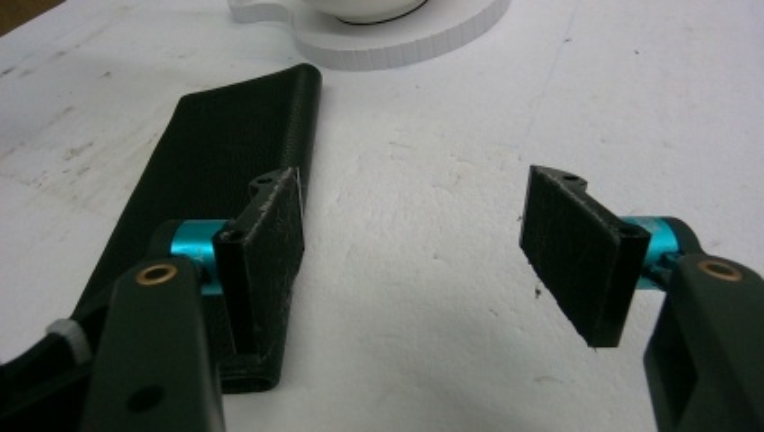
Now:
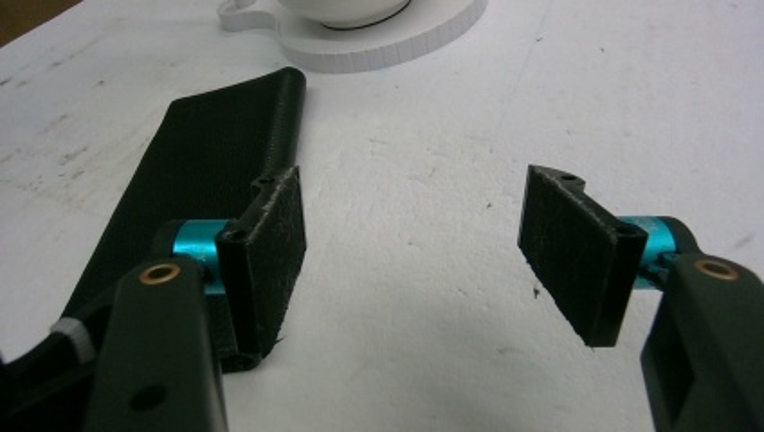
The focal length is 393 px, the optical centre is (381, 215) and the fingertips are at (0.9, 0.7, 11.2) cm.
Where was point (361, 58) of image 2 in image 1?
[380, 55]
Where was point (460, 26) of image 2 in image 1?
[483, 23]
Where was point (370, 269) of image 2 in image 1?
[393, 283]
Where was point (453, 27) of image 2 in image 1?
[476, 25]
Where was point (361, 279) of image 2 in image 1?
[383, 295]
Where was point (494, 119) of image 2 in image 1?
[522, 124]
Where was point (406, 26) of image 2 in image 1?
[427, 22]
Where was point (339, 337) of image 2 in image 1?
[361, 357]
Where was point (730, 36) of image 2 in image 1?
out of view
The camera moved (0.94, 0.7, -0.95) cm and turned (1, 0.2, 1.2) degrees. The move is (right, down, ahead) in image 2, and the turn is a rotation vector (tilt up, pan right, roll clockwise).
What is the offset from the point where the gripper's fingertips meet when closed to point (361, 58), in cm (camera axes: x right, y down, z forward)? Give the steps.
In image 1: (380, 55)
Lens distortion: small
With the camera's turn undone = (380, 55) rotated by (-1, -0.2, -1.2) degrees = (375, 63)
Parallax in x = 375 - 361 = 14 px
Pixels from centre = 375 - 381 = -6 px
Depth = (focal length × move right - pixels from centre × move ahead) / parallax = (393 × 0.94 - (-6) × (-0.95)) / 14 = (369.42 - 5.7) / 14 = 363.72 / 14 = 26.0 cm
Right of the camera = (x - centre x) × depth / focal length = (361 - 381) × 26.0 / 393 = -1.3 cm
Down from the camera = (y - centre y) × depth / focal length = (58 - 215) × 26.0 / 393 = -10.4 cm
Offset = (right, down, depth) - fingertips = (-1.3, -10.4, 26.0) - (0.9, 0.7, 11.2) = (-2.2, -11.1, 14.8) cm
Between the fingers? no
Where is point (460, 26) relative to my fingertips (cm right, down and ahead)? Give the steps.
In image 1: (483, 23)
Lens distortion: small
With the camera's turn undone = (483, 23) rotated by (-1, -0.2, -1.2) degrees = (477, 30)
Parallax in x = 477 - 460 = 17 px
Pixels from centre = 477 - 381 = 96 px
Depth = (focal length × move right - pixels from centre × move ahead) / parallax = (393 × 0.94 - 96 × (-0.95)) / 17 = (369.42 - (-91.2)) / 17 = 460.62 / 17 = 27.1 cm
Right of the camera ≈ 5.5 cm
Down from the camera ≈ -13.2 cm
Offset = (right, down, depth) - fingertips = (5.5, -13.2, 27.1) - (0.9, 0.7, 11.2) = (4.6, -13.9, 15.9) cm
Between the fingers? no
